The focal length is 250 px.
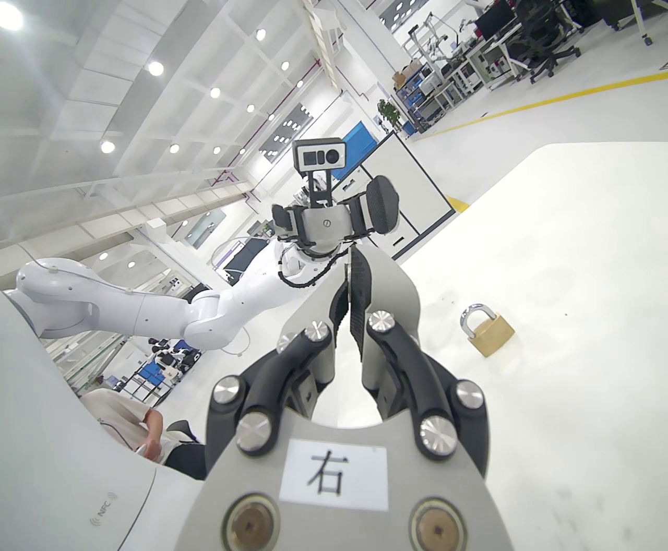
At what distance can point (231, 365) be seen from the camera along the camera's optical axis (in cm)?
390.8

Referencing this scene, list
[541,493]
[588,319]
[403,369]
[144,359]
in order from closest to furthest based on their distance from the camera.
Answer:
[403,369] < [541,493] < [588,319] < [144,359]

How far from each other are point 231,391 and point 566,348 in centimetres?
29.3

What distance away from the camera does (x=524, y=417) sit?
20.6cm

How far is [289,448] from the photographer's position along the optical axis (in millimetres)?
66

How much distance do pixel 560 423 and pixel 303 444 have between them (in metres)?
0.239

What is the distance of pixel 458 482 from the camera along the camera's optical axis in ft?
0.186

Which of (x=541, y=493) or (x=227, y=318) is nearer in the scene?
(x=541, y=493)

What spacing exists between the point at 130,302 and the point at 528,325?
654mm

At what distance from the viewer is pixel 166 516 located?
30.2cm

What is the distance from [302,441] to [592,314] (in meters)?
0.301

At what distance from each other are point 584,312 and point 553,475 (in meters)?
0.152

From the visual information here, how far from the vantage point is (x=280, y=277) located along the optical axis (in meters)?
0.454

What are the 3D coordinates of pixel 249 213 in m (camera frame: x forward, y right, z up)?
(7.065, -2.262, 1.307)

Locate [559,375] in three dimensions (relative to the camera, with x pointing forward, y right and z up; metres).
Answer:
(0.207, 0.207, -0.105)

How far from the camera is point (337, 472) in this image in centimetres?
6.0

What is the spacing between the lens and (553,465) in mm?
164

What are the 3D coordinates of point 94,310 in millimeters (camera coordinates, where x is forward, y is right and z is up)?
(451, -447, -98)

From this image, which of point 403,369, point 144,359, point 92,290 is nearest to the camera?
point 403,369

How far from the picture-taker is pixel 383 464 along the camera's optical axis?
6.1cm

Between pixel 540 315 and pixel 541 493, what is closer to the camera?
pixel 541 493

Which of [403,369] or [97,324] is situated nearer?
[403,369]

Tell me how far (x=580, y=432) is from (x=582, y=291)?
0.468 feet
